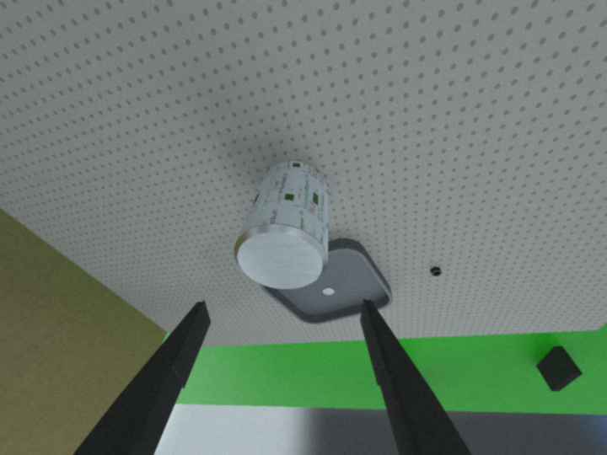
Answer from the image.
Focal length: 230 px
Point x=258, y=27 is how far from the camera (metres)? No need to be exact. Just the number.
0.17

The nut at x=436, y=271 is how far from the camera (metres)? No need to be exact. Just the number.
0.33

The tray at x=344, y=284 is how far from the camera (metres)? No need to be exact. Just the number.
0.36

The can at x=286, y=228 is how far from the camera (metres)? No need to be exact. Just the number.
0.16

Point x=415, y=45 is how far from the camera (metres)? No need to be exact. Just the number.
0.17

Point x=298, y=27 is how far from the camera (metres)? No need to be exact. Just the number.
0.17

